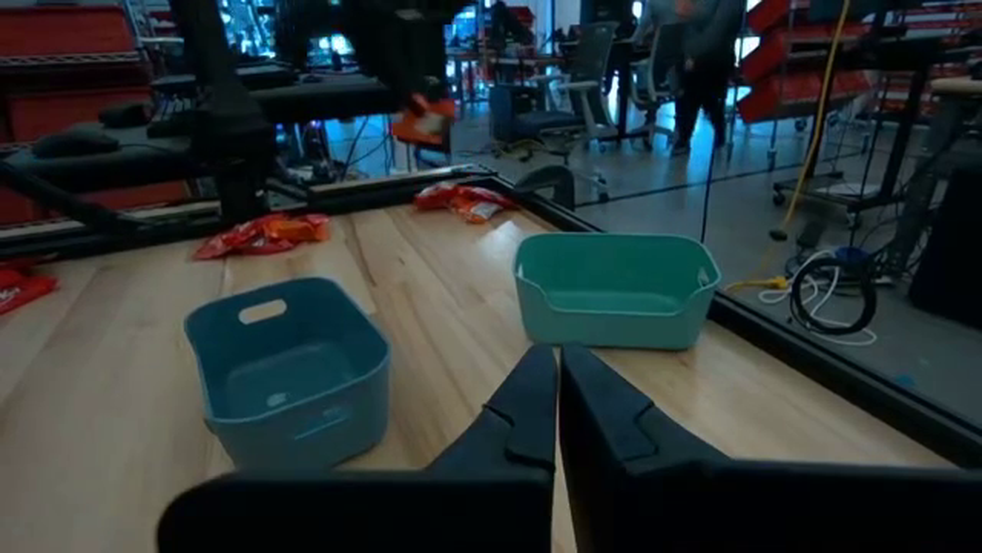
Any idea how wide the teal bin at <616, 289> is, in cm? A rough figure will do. about 14 centimeters
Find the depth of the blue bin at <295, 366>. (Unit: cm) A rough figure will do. about 38 centimeters
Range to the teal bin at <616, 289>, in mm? about 458 millimeters
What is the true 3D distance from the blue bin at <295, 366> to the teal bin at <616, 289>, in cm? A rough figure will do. about 28 centimeters
